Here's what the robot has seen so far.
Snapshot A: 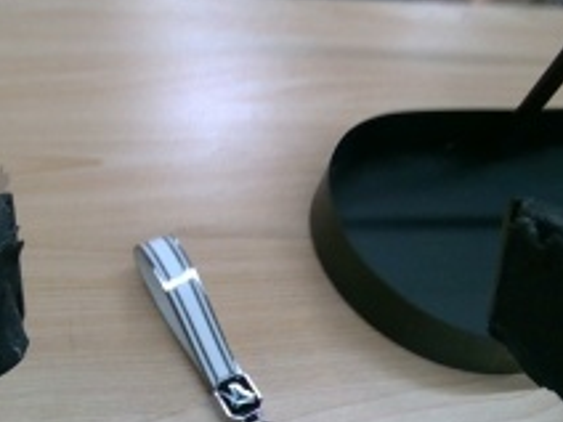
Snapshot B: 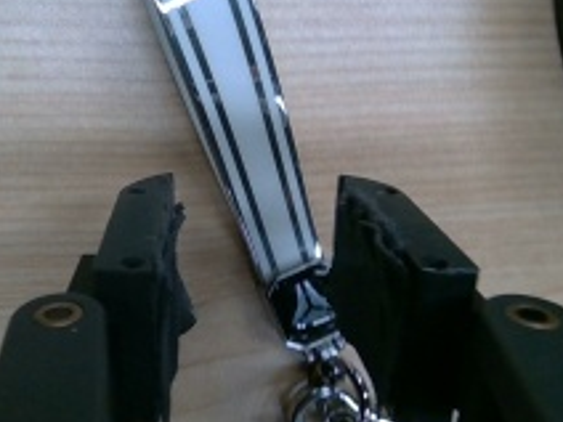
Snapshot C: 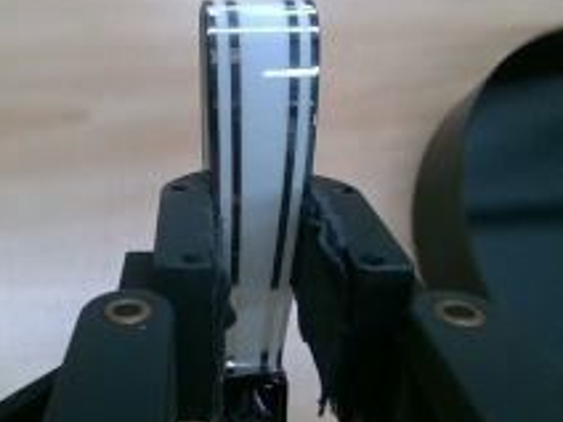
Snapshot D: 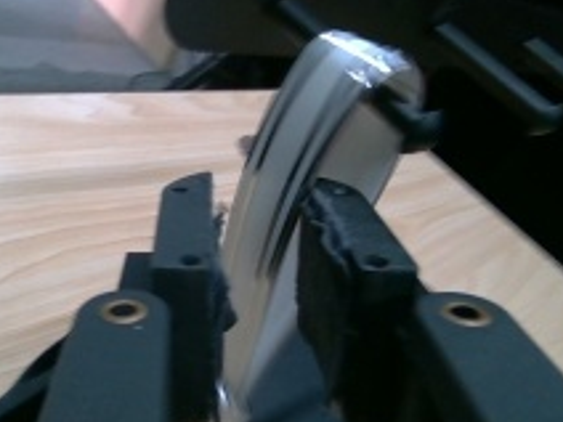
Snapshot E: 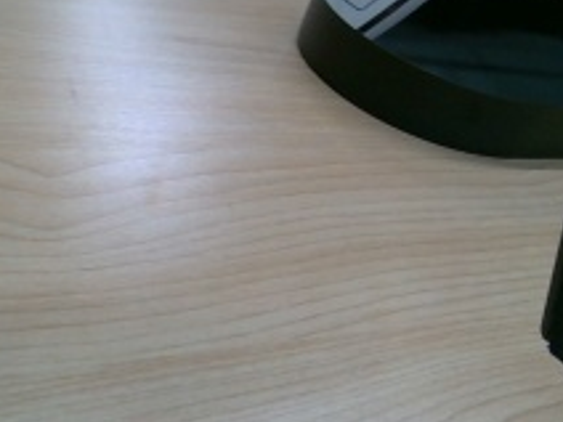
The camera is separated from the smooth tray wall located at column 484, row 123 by 273 mm.
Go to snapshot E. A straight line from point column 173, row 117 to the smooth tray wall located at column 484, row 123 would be 140 mm long.
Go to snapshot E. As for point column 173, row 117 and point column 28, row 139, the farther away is point column 173, row 117.
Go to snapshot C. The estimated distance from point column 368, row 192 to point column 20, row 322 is 123 mm.
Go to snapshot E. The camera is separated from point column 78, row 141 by 197 mm.
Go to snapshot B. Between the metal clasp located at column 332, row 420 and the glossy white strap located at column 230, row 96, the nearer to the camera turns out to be the glossy white strap.
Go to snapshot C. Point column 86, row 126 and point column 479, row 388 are 165 mm apart.
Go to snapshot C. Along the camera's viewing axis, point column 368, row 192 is 208 mm out.
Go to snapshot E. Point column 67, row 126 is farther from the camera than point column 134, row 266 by 40 mm.
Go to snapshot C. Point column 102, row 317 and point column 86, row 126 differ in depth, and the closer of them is point column 102, row 317.
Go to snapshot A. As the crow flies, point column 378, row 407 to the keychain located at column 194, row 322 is 87 mm.
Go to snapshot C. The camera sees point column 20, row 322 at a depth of 163 mm.
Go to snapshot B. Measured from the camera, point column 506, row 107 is 139 mm away.
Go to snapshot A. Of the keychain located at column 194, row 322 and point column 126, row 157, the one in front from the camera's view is the keychain located at column 194, row 322.
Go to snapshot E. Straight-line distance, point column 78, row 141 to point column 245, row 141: 66 mm.
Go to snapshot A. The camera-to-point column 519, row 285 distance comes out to 101 mm.
